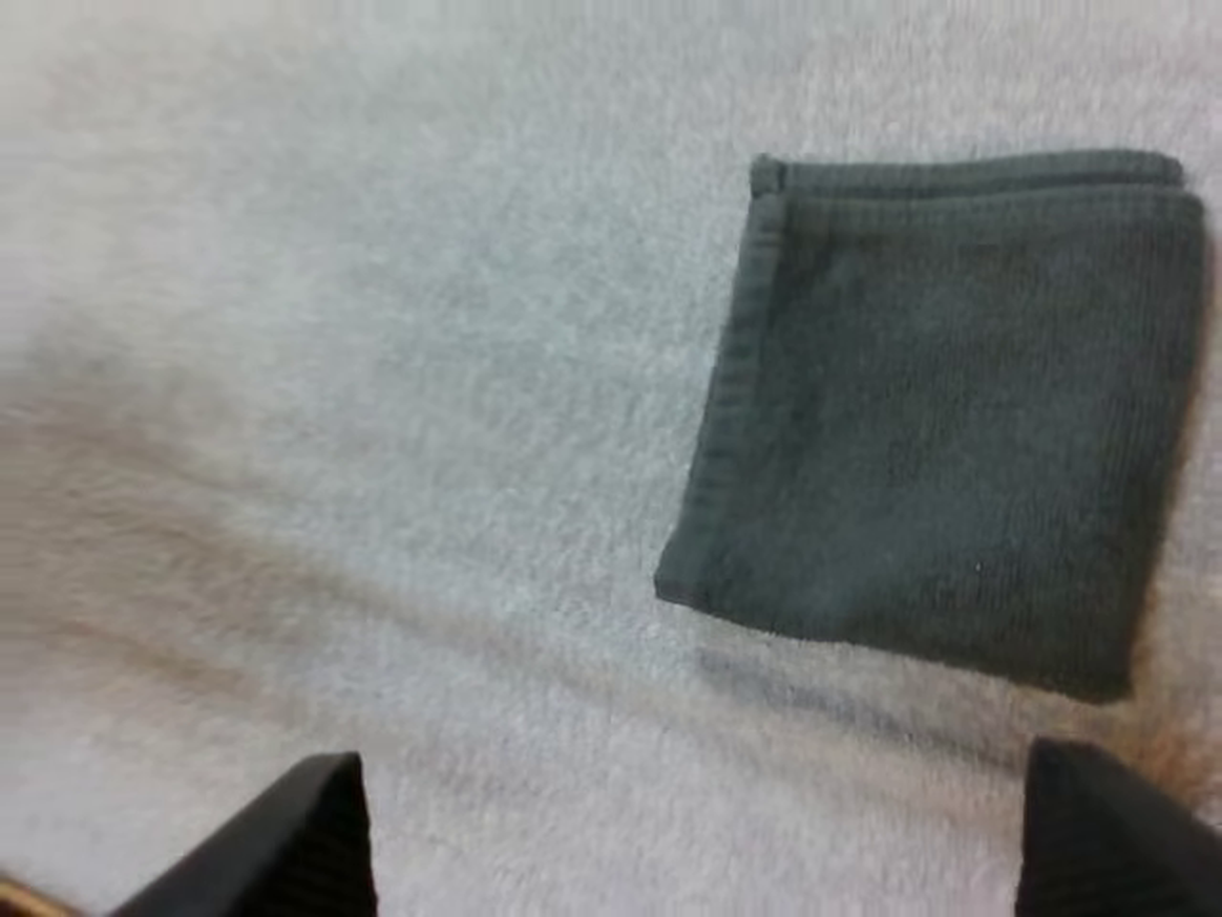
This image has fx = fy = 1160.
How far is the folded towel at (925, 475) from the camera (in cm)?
37.9
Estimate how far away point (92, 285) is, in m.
0.560
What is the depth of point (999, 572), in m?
0.346
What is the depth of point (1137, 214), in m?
0.362
